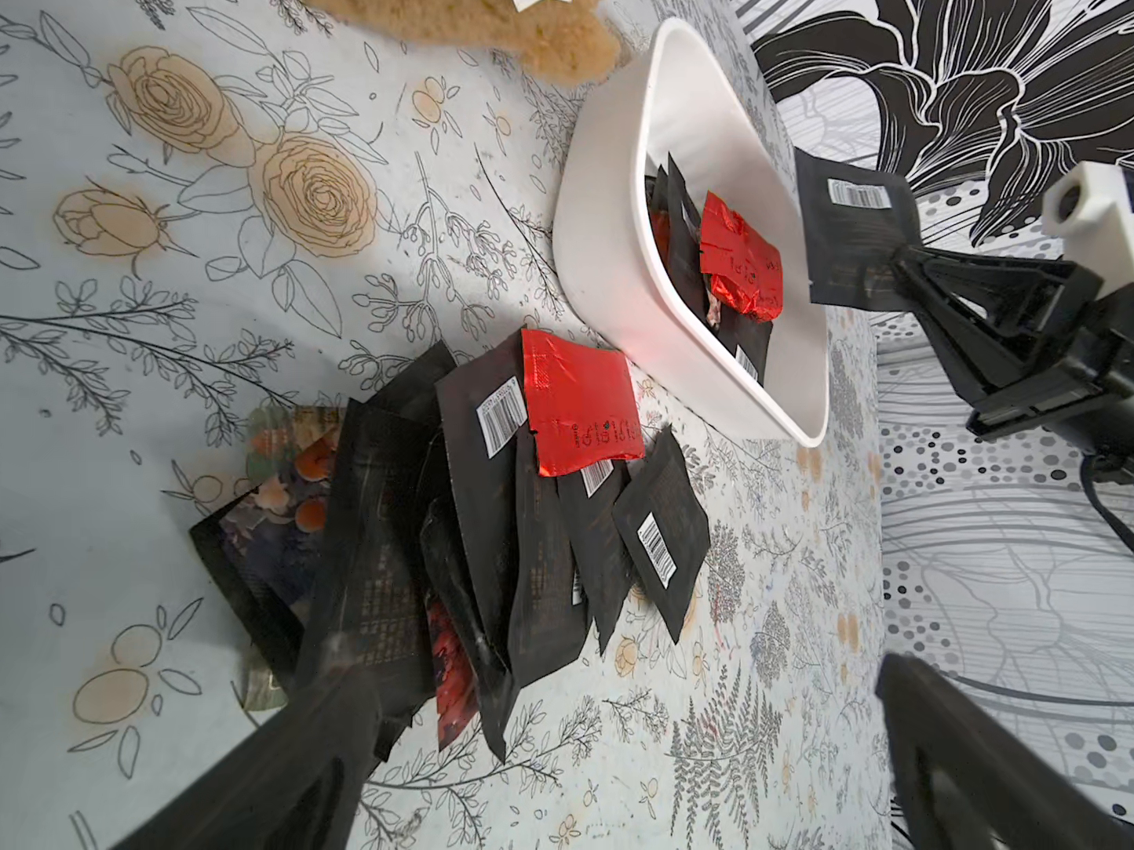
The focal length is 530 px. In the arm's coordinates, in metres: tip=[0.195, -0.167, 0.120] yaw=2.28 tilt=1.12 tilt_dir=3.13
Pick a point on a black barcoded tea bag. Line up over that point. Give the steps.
Black barcoded tea bag: pixel (484, 413)
Where the gripper would land: (375, 638)
Offset right in the image ~ 0.022 m
Offset up in the image ~ 0.060 m
Image right, in the arm's axes = (cos(yaw), sin(yaw)) = (cos(2.28), sin(2.28)) = (-0.651, 0.759)
Image up, in the arm's axes = (-sin(yaw), cos(yaw)) = (-0.759, -0.651)
Move = offset right * image right + offset up * image up = 0.022 * (-0.651, 0.759) + 0.060 * (-0.759, -0.651) = (-0.060, -0.022) m
Goal = tip + move = (0.195, -0.167) + (-0.060, -0.022) = (0.135, -0.189) m
Length of the move = sqrt((-0.060)**2 + (-0.022)**2) = 0.064 m
Lined up to begin with (within 0.02 m)? 0.064 >= 0.02, so no
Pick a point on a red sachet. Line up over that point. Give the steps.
Red sachet: pixel (578, 387)
Where the gripper would land: (375, 638)
Offset right in the image ~ 0.079 m
Offset up in the image ~ 0.081 m
Image right, in the arm's axes = (cos(yaw), sin(yaw)) = (cos(2.28), sin(2.28)) = (-0.651, 0.759)
Image up, in the arm's axes = (-sin(yaw), cos(yaw)) = (-0.759, -0.651)
Move = offset right * image right + offset up * image up = 0.079 * (-0.651, 0.759) + 0.081 * (-0.759, -0.651) = (-0.113, 0.007) m
Goal = tip + move = (0.195, -0.167) + (-0.113, 0.007) = (0.082, -0.160) m
Length of the move = sqrt((-0.113)**2 + 0.007**2) = 0.113 m
Lined up to begin with (within 0.02 m)? 0.113 >= 0.02, so no
